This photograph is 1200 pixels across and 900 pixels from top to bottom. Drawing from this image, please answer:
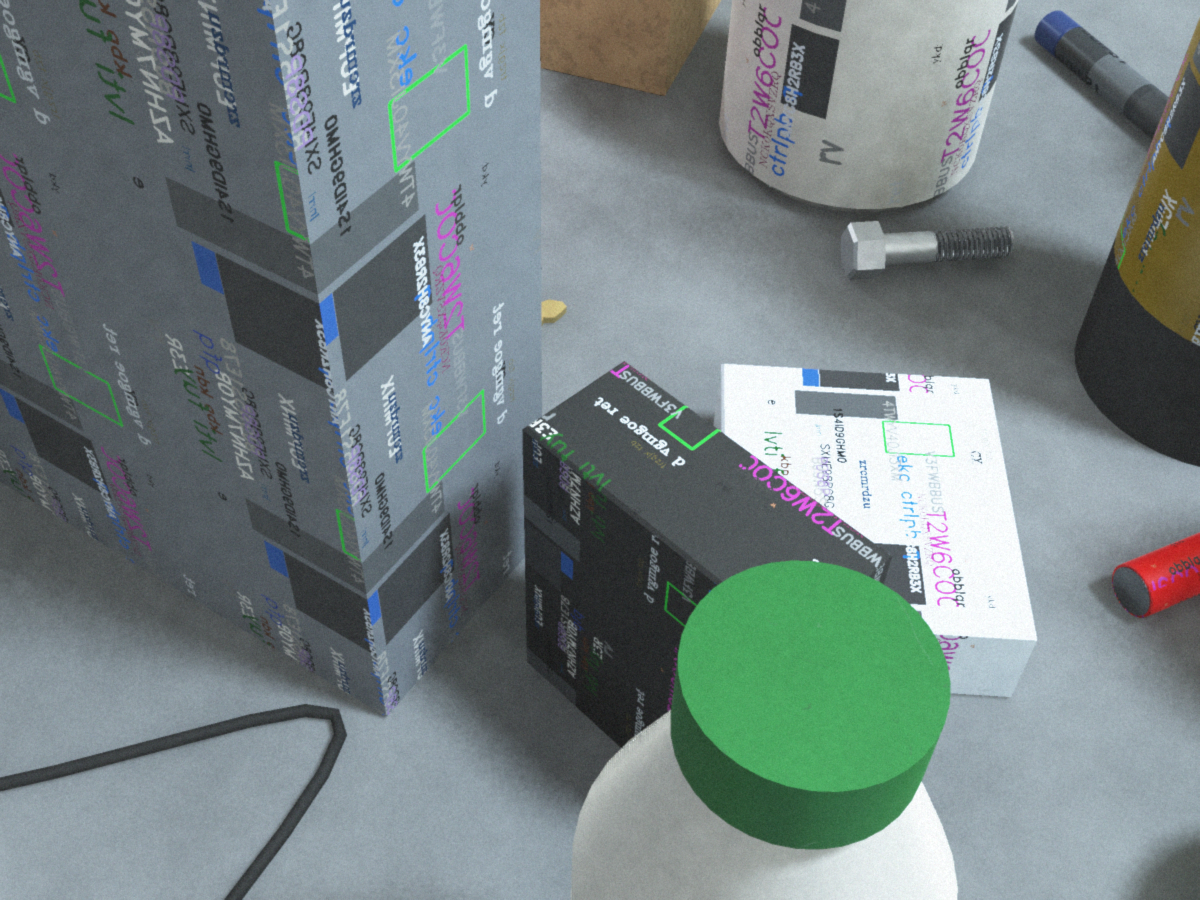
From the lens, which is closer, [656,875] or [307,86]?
[656,875]

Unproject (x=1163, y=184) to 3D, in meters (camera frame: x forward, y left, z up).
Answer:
(0.356, -0.144, 0.068)

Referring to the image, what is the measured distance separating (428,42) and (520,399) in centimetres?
10.6

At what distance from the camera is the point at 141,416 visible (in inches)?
11.73

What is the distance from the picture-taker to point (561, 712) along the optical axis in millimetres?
331

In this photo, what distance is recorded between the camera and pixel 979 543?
1.103 ft

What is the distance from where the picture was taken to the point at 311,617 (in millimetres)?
315

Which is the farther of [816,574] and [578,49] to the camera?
[578,49]

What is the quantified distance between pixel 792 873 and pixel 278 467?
0.153 m

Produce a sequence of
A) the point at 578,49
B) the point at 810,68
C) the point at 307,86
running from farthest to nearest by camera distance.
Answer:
the point at 578,49
the point at 810,68
the point at 307,86

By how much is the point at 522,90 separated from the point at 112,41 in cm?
7.4

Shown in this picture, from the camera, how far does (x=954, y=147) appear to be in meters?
0.447

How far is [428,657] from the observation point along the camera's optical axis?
334mm

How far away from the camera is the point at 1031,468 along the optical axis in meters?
0.387

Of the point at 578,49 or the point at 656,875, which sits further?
the point at 578,49

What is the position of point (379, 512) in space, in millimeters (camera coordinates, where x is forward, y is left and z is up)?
(281, 44, -13)

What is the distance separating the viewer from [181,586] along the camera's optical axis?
348mm

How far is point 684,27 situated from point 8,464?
0.915ft

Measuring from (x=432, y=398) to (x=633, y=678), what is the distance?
7.5 cm

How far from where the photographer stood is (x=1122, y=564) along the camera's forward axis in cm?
35.1

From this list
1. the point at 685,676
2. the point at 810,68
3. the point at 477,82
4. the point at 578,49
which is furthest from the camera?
the point at 578,49

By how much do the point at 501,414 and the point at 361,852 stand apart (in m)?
0.101

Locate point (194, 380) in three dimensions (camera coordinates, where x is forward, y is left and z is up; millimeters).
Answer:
(274, 79, 14)
